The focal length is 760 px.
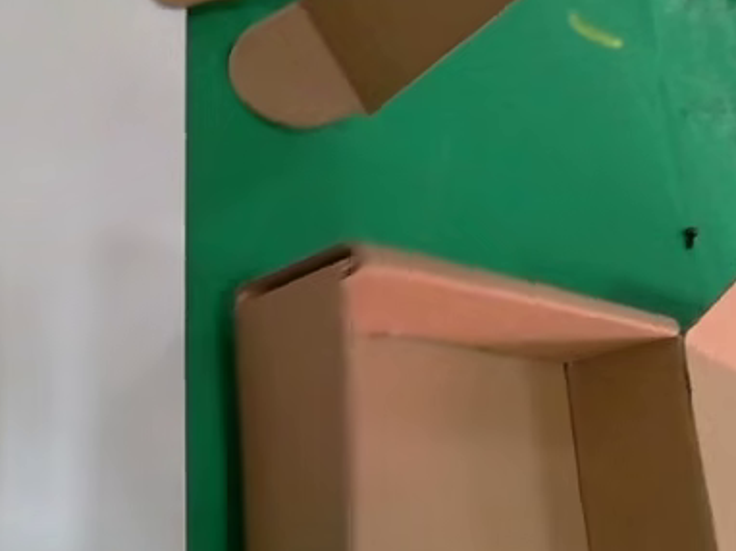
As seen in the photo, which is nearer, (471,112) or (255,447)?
(255,447)

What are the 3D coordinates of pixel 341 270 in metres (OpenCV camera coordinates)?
(-0.006, -0.001, 0.175)

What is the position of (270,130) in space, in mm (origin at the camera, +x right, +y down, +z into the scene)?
(-33, -48, 257)

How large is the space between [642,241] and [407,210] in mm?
168

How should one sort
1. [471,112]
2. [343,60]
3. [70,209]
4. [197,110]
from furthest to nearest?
[471,112] > [343,60] > [197,110] > [70,209]

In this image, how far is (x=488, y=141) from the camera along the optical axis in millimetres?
342

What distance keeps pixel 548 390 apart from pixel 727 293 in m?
0.078

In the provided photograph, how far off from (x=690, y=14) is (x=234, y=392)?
1.439 ft

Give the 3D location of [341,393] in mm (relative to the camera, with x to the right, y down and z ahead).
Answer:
(-6, 27, 168)

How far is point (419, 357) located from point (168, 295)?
3.91 inches

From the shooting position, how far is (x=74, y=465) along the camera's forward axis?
17.4cm

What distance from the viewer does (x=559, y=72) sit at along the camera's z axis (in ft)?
1.306

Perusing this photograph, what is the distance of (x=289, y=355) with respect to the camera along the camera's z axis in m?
0.186

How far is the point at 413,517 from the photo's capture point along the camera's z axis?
0.812 feet

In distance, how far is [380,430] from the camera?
0.813 feet

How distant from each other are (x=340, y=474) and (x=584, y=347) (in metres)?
0.164

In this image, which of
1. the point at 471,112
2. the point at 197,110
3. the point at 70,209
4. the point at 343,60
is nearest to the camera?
the point at 70,209

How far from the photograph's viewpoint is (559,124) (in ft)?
1.262

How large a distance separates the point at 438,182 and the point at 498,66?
0.084m

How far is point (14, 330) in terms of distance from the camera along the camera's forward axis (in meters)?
0.173

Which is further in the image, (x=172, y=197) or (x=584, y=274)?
(x=584, y=274)

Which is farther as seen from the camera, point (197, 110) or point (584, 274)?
point (584, 274)

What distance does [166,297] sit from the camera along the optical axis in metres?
0.204
